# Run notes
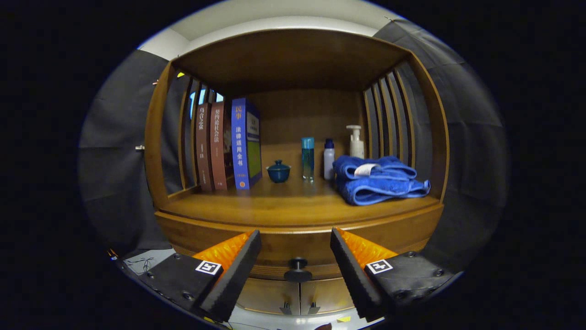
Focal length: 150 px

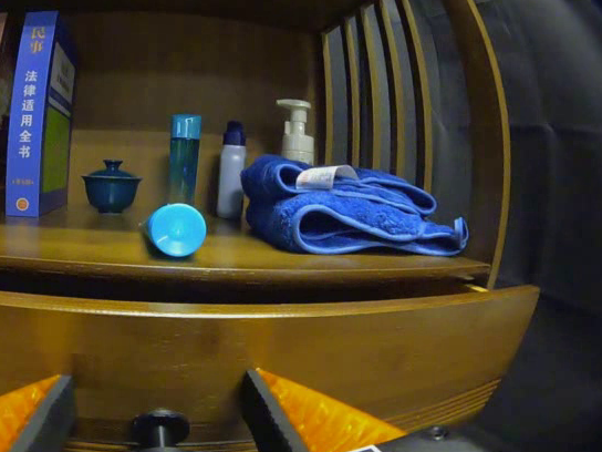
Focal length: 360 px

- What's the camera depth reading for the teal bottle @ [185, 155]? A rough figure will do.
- The camera is 16 in from the teal bottle @ [185, 155].
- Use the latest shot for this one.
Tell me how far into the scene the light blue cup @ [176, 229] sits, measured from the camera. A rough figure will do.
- 8 in or so.
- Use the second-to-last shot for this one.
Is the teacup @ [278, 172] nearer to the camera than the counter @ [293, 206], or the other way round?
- The nearer one is the counter.
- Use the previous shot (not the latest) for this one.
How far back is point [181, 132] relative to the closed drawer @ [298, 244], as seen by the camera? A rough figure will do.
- It's 4 in deeper.
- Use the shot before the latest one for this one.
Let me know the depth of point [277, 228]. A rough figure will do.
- It's 7 in away.
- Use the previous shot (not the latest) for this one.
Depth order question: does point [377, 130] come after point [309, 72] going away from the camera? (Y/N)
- Y
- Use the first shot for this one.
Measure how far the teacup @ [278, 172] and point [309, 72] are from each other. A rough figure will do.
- 14 in
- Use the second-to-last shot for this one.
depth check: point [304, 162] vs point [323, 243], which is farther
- Point [304, 162] is the farther one.
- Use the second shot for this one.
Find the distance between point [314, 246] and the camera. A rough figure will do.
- It's about 10 in away.
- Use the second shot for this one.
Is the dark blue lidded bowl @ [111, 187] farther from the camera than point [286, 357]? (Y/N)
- Y
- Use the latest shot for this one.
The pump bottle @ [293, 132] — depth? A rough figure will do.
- Depth: 19 in.
